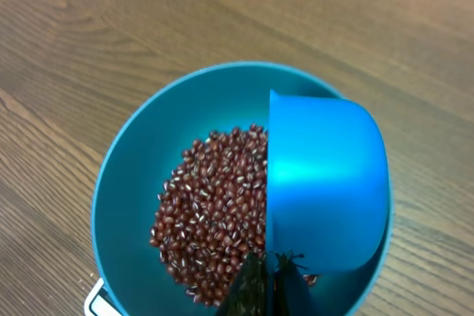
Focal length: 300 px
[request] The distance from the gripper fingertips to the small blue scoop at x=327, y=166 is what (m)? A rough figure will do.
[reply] about 0.04 meters
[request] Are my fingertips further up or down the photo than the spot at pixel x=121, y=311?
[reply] up
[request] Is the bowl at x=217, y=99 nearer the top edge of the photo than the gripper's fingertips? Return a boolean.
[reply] true
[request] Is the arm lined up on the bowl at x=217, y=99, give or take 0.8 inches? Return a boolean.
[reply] false
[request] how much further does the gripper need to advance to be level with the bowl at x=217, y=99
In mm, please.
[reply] about 134 millimeters
